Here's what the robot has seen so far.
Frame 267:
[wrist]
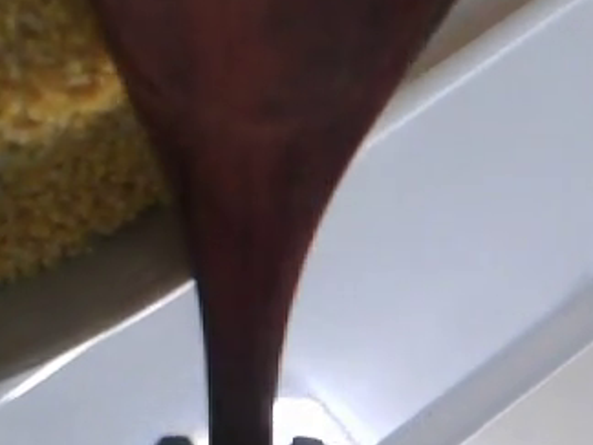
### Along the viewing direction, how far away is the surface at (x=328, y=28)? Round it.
About 10 cm

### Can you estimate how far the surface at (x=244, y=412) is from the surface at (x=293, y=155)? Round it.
About 3 cm

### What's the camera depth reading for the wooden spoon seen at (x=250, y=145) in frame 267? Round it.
About 9 cm

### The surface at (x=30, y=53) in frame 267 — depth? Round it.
About 10 cm

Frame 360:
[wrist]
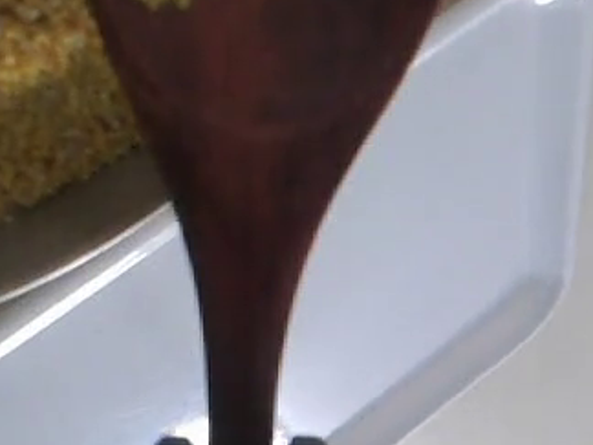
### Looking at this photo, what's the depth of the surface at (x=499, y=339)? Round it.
About 40 cm

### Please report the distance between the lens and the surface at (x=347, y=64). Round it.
About 10 cm

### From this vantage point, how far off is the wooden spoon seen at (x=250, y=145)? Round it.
About 9 cm

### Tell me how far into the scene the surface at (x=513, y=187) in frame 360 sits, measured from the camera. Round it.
About 34 cm

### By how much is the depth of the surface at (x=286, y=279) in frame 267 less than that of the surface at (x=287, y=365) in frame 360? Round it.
22 cm

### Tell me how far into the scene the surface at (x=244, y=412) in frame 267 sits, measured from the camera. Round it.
About 10 cm

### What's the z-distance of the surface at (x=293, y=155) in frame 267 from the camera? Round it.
About 10 cm

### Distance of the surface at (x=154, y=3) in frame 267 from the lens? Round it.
About 9 cm

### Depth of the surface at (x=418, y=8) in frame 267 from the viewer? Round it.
About 10 cm

